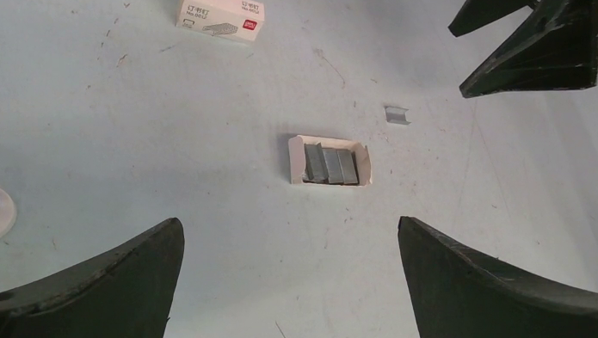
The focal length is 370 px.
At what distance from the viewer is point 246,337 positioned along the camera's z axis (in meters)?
0.208

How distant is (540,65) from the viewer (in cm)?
24.8

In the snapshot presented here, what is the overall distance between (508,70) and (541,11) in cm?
5.1

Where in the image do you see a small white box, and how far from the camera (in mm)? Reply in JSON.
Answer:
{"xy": [221, 14], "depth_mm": 245}

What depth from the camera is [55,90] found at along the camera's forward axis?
8.13 inches

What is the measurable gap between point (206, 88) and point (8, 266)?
0.149 meters

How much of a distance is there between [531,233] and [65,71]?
1.343ft

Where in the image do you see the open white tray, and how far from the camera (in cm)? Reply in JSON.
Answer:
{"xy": [296, 159], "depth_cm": 25.1}

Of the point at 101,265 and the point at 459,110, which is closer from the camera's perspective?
the point at 101,265

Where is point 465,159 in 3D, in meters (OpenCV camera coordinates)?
(0.156, -0.009, 0.350)

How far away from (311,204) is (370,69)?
0.479 feet

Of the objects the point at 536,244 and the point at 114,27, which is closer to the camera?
the point at 114,27

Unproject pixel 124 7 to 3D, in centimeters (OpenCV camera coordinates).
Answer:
(-11.4, -10.6, 24.3)

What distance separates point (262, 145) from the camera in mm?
256

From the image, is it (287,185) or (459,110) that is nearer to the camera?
(287,185)

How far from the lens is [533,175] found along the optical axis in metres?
0.395

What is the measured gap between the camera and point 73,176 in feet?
0.643

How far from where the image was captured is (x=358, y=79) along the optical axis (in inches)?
12.62

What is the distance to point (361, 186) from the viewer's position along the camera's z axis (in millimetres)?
271
